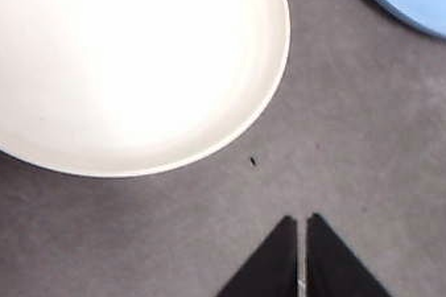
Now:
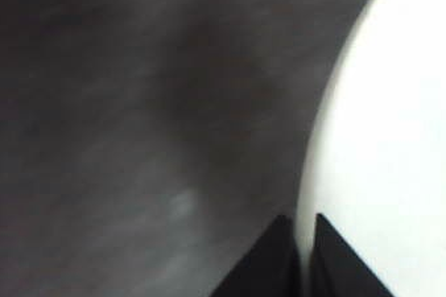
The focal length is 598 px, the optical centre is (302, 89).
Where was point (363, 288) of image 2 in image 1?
on the gripper
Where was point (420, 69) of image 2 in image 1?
out of view
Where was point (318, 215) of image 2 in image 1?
on the gripper
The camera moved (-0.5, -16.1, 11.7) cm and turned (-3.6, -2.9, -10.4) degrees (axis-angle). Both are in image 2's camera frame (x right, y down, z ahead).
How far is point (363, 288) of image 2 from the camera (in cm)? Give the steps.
Same point in image 1: it moves with the camera, so can't triangulate
Depth by eye ~ 9.1 cm
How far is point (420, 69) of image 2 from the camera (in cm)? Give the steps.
Same point in image 1: out of view, so can't triangulate
Depth by eye ~ 14.1 cm
